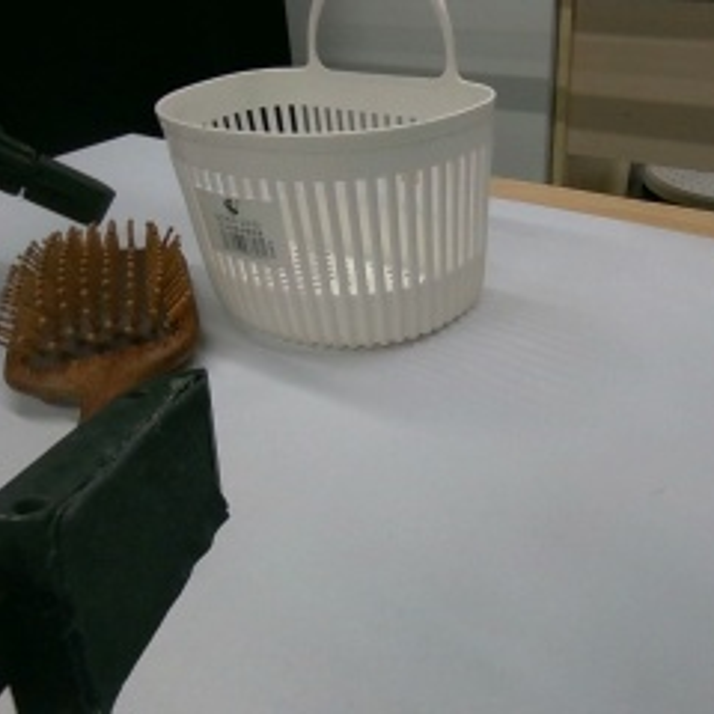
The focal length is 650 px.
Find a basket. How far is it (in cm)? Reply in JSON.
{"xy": [328, 159], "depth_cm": 24.6}
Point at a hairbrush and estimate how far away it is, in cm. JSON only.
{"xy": [96, 328], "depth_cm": 28.1}
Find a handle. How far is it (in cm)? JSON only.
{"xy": [313, 43], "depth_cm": 34.4}
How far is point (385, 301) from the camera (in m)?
0.29
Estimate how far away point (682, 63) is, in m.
1.29
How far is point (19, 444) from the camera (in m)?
0.26
